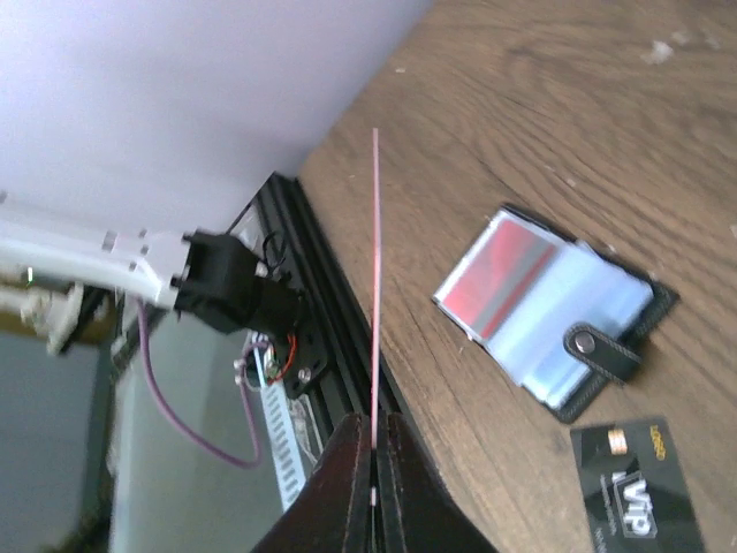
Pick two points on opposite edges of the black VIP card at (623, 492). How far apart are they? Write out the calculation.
Real size ≈ 5.3 cm
Opposite edges: (584, 501), (683, 481)
Size in the image = √((683 - 584)² + (501 - 481)²) = 101 px
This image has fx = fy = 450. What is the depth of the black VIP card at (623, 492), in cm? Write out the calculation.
Distance = focal length × real size / size in the image = 450 × 5.3 / 101 = 23.6 cm
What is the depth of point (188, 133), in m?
0.663
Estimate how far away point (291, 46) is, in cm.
63.2
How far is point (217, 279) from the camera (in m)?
0.430
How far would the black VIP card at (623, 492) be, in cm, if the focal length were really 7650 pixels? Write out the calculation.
Distance = focal length × real size / size in the image = 7650 × 5.3 / 101 = 401.4 cm
